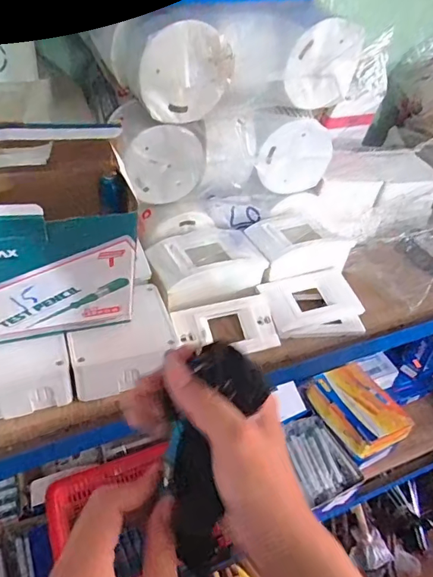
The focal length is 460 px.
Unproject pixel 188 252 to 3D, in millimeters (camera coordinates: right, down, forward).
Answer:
(-32, -42, 544)

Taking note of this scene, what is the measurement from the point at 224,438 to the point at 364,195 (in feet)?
1.57

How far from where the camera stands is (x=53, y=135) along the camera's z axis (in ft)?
1.06

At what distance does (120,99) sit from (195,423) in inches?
15.15

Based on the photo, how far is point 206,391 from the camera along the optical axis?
0.33m

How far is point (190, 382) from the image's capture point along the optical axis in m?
0.33

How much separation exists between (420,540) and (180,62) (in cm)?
151.8

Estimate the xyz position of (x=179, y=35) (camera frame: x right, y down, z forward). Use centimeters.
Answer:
(-3.3, -22.7, 41.5)

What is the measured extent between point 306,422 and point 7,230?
80.4 centimetres

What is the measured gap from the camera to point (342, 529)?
4.443 feet

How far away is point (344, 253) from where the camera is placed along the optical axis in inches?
23.61

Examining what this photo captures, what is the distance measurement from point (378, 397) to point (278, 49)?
2.407 feet

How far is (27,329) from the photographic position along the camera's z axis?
422 millimetres

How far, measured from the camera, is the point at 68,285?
39.3 centimetres

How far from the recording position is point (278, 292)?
0.55 meters

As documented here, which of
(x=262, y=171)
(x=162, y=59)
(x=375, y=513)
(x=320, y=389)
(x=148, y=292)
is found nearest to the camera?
(x=162, y=59)

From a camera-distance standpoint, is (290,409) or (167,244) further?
(290,409)

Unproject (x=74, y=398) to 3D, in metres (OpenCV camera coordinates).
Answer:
(-0.136, 0.106, 0.444)

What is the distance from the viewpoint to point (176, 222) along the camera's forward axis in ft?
1.79

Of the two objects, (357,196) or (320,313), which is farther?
(357,196)

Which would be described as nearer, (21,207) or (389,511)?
(21,207)

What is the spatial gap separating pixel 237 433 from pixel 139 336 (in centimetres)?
17.5

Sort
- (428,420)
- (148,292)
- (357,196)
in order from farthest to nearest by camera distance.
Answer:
(428,420) → (357,196) → (148,292)
